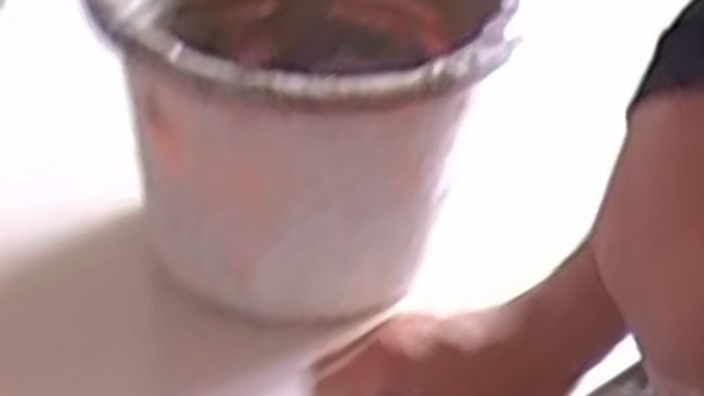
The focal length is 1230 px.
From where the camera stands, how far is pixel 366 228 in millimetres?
660

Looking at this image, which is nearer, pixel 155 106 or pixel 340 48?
pixel 155 106

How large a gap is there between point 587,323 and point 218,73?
8.44 inches

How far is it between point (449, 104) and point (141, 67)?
0.160 meters

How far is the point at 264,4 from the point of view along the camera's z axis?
828mm

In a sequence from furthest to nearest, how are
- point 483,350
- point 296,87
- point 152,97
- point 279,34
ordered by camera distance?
point 279,34 → point 152,97 → point 296,87 → point 483,350

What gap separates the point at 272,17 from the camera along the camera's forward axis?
82.6cm

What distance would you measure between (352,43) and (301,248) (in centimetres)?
21.2

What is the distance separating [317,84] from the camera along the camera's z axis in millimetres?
596

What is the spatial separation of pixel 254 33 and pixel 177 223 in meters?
0.168

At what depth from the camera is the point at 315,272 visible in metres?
0.690

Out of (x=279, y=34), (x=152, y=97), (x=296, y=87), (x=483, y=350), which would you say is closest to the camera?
(x=483, y=350)

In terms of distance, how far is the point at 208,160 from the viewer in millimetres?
667

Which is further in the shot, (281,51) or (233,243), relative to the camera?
(281,51)

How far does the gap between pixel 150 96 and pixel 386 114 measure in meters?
0.133

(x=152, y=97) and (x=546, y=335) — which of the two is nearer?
(x=546, y=335)

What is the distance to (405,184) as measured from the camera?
65.6 centimetres

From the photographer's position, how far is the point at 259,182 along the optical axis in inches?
26.20

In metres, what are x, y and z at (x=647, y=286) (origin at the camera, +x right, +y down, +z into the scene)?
(0.072, 0.022, 0.303)

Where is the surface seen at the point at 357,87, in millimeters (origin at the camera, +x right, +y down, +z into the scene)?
(3, -54, 599)

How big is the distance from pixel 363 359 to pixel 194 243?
8.92 inches

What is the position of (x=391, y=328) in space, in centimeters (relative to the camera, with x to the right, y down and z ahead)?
(1.7, 5.6, 53.0)

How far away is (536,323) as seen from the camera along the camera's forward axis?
1.684 ft
